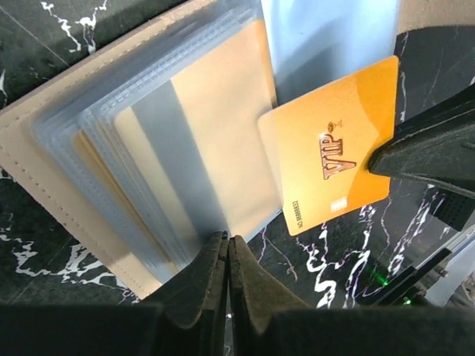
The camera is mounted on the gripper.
The Euclidean distance from the gripper fingertips to the tan credit card at (329, 127) is 0.06 m.
